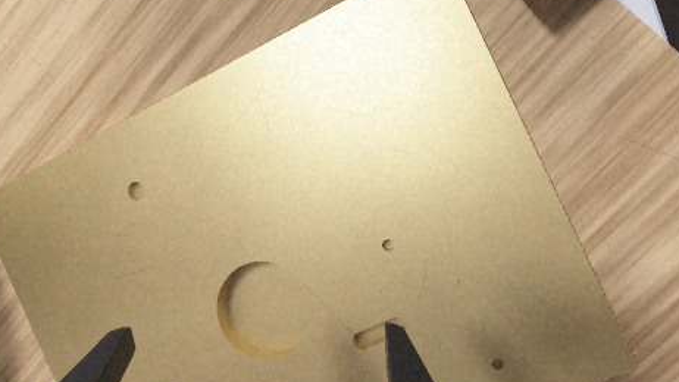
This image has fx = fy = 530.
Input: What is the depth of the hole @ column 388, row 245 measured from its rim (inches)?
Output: 0.2 inches
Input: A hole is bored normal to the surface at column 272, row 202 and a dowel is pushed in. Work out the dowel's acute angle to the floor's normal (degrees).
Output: 0°
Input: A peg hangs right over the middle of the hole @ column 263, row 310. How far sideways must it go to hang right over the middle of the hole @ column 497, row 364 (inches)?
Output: 3.5 inches
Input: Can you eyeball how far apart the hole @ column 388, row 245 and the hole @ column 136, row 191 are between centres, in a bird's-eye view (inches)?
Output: 4.0 inches
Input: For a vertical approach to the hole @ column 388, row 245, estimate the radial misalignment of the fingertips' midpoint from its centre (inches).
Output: 0.5 inches
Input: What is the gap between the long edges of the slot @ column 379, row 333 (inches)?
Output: 0.3 inches
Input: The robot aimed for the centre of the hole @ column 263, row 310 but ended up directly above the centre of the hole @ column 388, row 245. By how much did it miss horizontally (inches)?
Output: 2.2 inches
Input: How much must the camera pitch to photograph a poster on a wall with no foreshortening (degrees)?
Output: 78°
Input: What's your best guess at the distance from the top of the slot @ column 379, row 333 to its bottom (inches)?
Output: 0.3 inches
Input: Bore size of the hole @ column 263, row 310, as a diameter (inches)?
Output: 1.5 inches
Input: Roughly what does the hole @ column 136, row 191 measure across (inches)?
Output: 0.3 inches
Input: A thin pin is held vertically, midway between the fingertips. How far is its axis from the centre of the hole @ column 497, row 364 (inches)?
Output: 2.6 inches
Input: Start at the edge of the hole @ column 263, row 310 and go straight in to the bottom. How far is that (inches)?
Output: 0.4 inches
